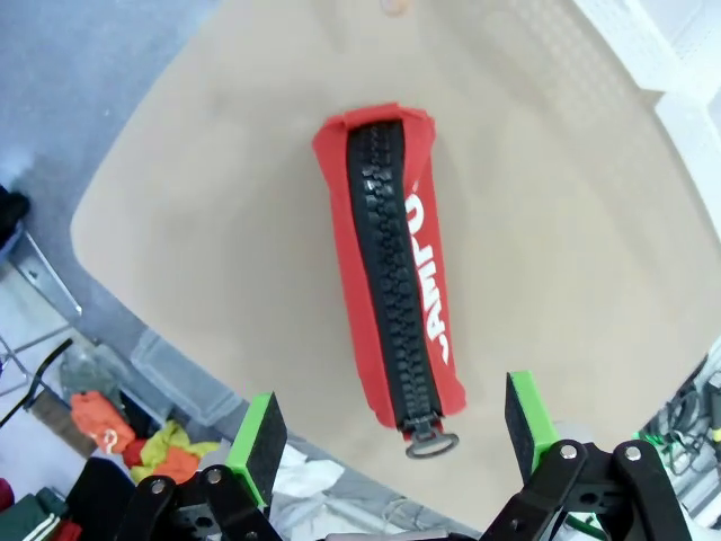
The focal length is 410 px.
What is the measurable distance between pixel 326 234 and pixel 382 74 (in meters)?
0.122

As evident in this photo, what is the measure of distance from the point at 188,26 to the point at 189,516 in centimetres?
130.2

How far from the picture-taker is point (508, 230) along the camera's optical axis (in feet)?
0.994

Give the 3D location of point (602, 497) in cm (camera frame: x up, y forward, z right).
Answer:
(-5.4, 7.7, 5.8)

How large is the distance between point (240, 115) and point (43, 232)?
1.385m

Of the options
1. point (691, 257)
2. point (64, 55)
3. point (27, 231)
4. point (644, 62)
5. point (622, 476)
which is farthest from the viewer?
point (27, 231)

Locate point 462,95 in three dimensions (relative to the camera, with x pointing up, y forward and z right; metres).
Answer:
(0.130, 0.268, 0.072)

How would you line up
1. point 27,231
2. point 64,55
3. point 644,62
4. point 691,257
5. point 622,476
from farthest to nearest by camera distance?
1. point 27,231
2. point 64,55
3. point 691,257
4. point 644,62
5. point 622,476

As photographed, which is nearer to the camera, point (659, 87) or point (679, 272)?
point (659, 87)

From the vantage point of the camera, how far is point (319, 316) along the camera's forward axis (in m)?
0.315

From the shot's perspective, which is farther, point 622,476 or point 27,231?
point 27,231

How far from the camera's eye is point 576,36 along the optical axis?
9.99 inches

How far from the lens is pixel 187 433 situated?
4.345 feet

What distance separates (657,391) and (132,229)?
55.7 cm

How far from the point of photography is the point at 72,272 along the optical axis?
1.199 meters

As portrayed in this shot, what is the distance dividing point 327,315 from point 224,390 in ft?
3.940

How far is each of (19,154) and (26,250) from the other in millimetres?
358

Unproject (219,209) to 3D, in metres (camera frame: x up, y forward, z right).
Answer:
(0.049, 0.283, -0.105)

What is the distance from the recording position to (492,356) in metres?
0.339

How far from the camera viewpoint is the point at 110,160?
10.34 inches

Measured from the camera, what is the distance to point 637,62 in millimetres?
241

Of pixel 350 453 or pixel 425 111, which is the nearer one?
pixel 425 111

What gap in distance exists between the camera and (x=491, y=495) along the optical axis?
0.399 m
